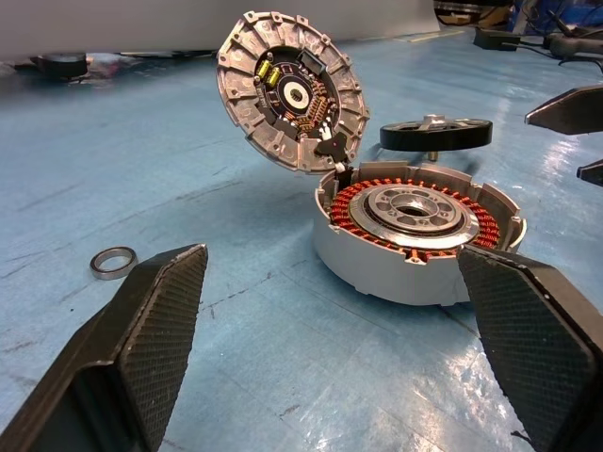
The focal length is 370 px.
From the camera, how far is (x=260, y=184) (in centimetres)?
25.6

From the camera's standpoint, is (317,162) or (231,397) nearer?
(231,397)

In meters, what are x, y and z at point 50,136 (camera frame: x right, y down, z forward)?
(-0.215, -0.080, 0.313)

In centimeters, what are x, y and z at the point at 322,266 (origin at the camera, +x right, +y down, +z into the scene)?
(1.1, 1.9, 18.6)

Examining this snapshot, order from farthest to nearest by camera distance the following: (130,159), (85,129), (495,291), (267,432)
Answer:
(85,129) > (130,159) > (267,432) > (495,291)

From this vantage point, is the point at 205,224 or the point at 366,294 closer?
the point at 366,294

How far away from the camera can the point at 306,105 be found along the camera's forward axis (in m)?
0.211

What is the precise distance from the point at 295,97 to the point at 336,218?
3.17 inches

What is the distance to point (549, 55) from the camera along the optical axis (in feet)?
2.831

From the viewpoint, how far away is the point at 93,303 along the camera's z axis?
6.21 inches

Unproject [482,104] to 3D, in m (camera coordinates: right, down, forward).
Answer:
(0.234, -0.162, 0.474)

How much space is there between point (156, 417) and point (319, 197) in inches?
4.96

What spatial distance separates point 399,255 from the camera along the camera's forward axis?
0.142m

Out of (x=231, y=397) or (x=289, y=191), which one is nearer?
(x=231, y=397)

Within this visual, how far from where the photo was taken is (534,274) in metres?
0.073

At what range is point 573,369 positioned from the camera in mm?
61

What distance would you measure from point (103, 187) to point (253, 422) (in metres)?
0.191

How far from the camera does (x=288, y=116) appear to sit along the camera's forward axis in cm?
20.3

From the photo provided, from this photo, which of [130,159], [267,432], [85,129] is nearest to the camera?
[267,432]

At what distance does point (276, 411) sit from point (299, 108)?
0.506 ft

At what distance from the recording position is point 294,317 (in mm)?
157

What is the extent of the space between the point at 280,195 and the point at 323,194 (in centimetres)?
6.4

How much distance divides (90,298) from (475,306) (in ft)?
0.499
